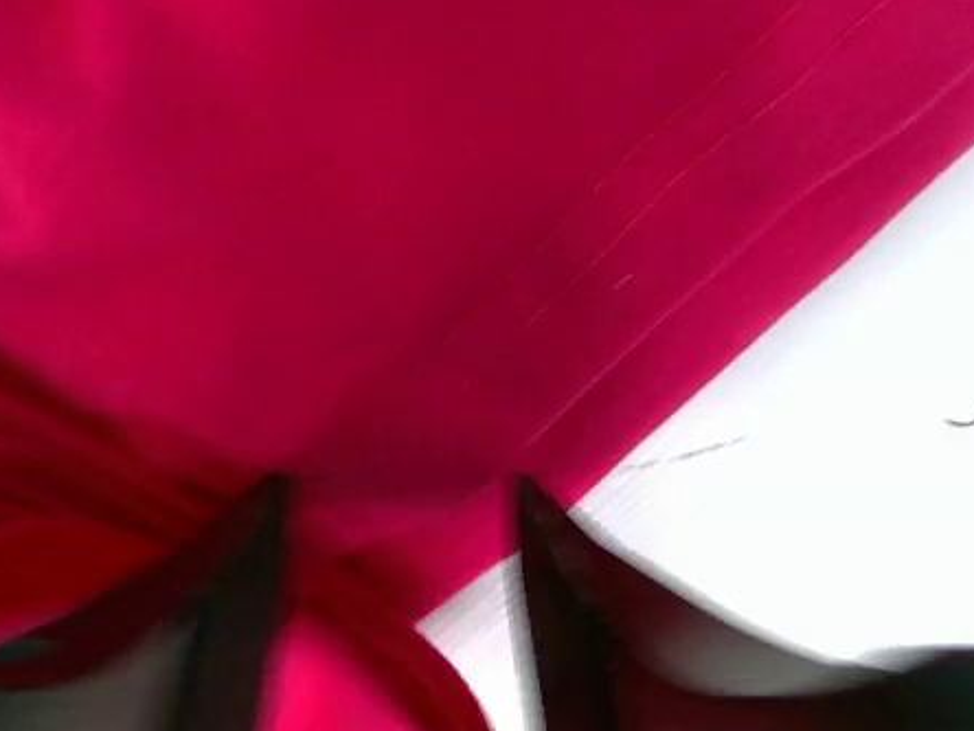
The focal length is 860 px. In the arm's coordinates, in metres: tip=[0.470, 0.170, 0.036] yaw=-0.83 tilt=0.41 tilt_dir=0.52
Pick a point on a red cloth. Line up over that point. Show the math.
Red cloth: at (152, 181)
Spot straight below the gripper: (395, 482)
Offset right in the image ≈ -0.034 m
Offset up in the image ≈ 0.055 m
Image right, in the arm's axes = (cos(yaw), sin(yaw)) = (cos(-0.83), sin(-0.83)) = (0.675, -0.738)
Image up, in the arm's axes = (-sin(yaw), cos(yaw)) = (0.738, 0.675)
Move = offset right × image right + offset up × image up = -0.034 × (0.675, -0.738) + 0.055 × (0.738, 0.675) = (0.018, 0.062) m
Target = tip + move = (0.470, 0.170) + (0.018, 0.062) = (0.488, 0.232) m
Length of the move = √(0.018² + 0.062²) = 0.065 m
Lined up already (within 0.02 m)? 0.065 ≥ 0.02, so no
